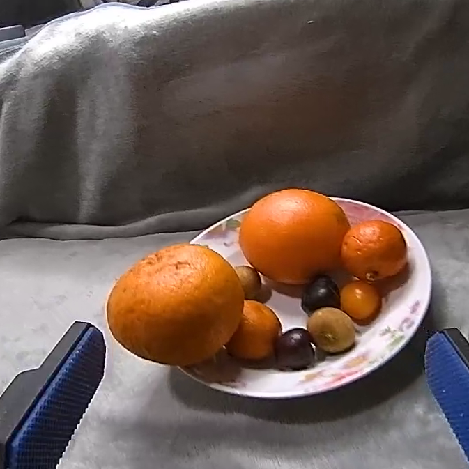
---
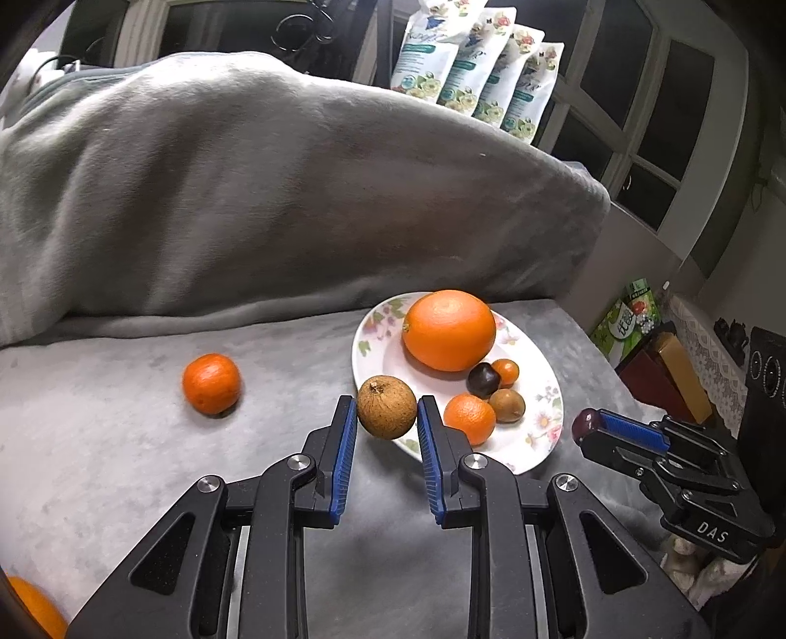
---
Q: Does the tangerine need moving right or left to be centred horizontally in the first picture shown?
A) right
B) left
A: B
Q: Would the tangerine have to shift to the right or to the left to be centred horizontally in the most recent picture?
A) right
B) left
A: A
